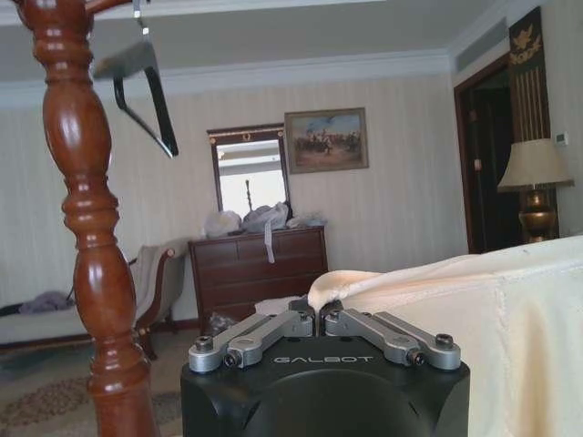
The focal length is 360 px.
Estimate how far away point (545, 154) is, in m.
2.285
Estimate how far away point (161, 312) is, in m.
2.892
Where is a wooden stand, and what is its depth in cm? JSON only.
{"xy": [59, 23], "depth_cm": 47.7}
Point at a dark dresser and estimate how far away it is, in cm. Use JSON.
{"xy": [233, 273], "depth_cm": 308.6}
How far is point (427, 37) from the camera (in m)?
3.367
